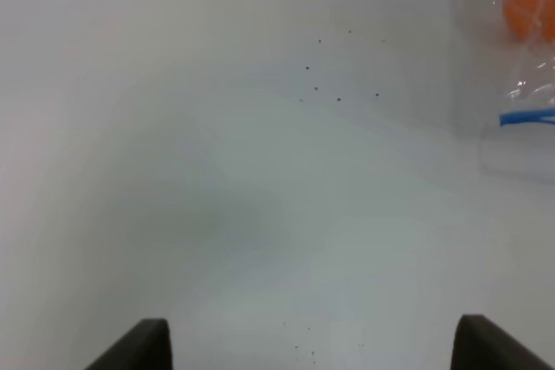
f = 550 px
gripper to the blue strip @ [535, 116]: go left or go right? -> right
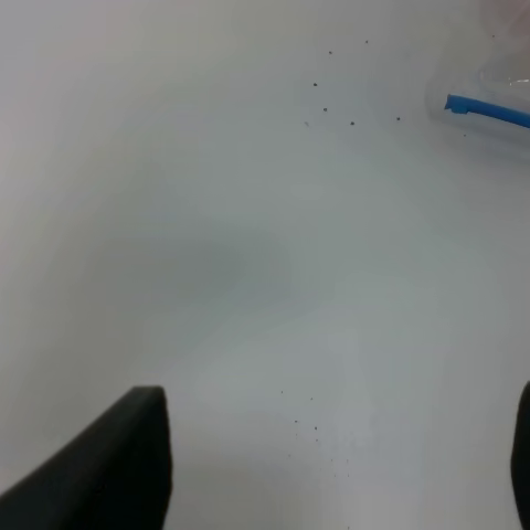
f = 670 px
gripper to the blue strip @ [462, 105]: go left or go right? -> right
